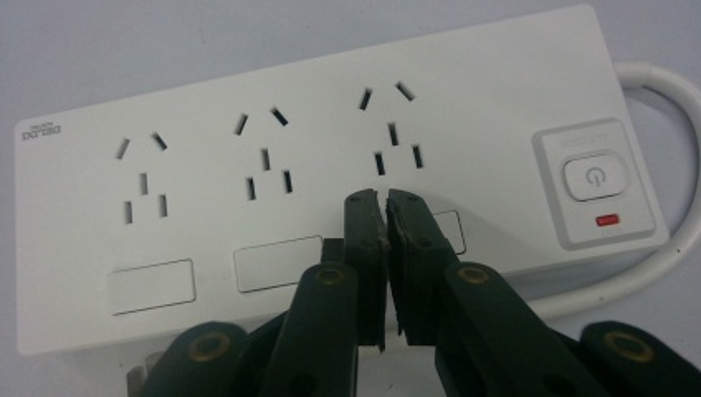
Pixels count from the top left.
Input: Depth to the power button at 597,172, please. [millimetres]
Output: 111 mm
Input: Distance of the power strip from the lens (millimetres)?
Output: 124 mm
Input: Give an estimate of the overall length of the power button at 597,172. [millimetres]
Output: 18 mm
